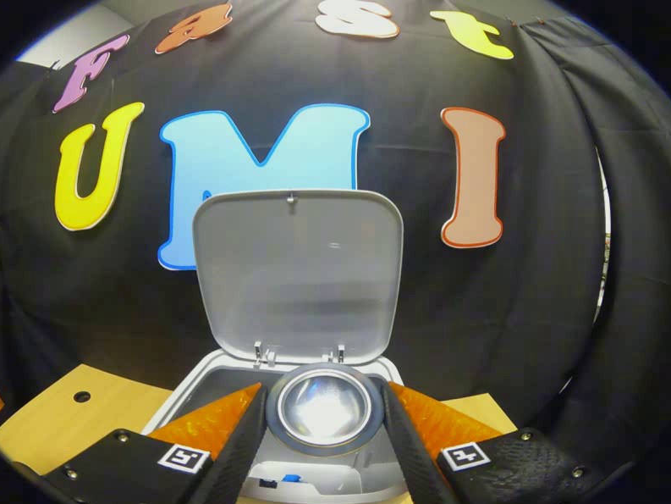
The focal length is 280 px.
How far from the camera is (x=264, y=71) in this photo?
1.248 feet

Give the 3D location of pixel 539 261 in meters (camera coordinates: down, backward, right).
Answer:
(0.012, -0.462, 0.443)

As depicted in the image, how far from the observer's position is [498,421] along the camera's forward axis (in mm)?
390

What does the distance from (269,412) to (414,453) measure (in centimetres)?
7.7

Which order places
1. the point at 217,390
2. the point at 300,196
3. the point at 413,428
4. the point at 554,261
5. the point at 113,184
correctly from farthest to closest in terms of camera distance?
the point at 554,261 → the point at 113,184 → the point at 217,390 → the point at 300,196 → the point at 413,428

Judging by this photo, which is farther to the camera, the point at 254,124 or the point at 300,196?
the point at 254,124

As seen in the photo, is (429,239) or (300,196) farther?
(429,239)

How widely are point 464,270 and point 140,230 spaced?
1.965 feet

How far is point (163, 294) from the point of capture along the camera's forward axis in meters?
0.408

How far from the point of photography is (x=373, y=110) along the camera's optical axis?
0.400 metres

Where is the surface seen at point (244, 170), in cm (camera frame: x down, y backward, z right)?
(-14.6, -38.8, -13.9)

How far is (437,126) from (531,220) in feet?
0.963

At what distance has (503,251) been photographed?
46.7cm

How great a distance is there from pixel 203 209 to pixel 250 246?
0.059m

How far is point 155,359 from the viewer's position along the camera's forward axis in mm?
431

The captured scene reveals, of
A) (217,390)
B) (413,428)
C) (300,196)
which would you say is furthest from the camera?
(217,390)

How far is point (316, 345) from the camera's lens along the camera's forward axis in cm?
26.7

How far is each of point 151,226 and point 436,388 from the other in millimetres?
687

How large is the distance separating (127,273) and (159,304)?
0.097m

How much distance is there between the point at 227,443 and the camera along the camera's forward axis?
0.232 feet

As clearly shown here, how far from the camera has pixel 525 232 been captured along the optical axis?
46.4 centimetres

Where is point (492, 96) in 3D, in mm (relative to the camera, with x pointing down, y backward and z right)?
(-386, -409, 337)

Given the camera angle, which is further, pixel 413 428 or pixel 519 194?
pixel 519 194
